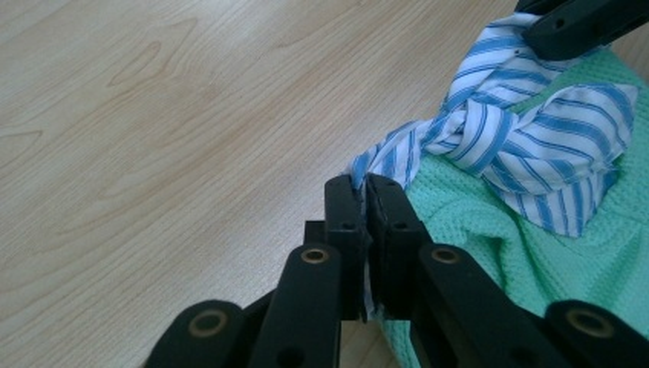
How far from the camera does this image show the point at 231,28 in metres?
0.186

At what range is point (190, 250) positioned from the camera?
14.1cm

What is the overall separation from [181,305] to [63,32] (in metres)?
0.164

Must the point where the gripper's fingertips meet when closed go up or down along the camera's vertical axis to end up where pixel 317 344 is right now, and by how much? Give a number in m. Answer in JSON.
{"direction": "down", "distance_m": 0.017}

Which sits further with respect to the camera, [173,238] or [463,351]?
[173,238]

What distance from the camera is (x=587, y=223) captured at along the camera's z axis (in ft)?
0.381

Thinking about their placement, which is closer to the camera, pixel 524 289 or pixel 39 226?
pixel 524 289

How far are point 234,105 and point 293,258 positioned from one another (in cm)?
11.9

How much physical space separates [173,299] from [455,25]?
20.6 cm

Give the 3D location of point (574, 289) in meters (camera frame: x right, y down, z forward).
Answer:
(0.082, 0.034, 0.107)

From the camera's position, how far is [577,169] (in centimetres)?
9.8

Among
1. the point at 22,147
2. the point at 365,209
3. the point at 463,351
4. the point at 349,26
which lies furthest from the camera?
the point at 349,26

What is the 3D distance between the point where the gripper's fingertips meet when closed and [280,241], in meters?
0.047

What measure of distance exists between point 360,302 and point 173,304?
0.090 metres

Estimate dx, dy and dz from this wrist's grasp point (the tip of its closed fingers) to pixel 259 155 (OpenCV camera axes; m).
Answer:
(-0.041, -0.020, 0.046)

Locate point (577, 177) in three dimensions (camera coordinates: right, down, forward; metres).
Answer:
(0.078, -0.002, 0.101)

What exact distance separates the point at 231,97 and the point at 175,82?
0.103 ft

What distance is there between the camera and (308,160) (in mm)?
159

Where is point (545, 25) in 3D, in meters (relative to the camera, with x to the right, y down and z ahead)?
(0.068, -0.048, 0.100)

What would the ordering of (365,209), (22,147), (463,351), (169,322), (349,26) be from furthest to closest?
1. (349,26)
2. (22,147)
3. (169,322)
4. (365,209)
5. (463,351)

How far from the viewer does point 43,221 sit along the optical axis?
14.3 centimetres

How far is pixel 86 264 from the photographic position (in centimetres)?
13.8

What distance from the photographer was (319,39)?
186 millimetres

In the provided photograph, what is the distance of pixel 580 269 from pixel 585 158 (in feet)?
0.132

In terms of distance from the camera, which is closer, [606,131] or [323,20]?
[606,131]

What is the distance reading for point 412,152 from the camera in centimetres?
9.6

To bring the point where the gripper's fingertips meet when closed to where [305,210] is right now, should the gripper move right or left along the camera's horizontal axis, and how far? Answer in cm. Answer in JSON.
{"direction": "left", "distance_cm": 1.9}
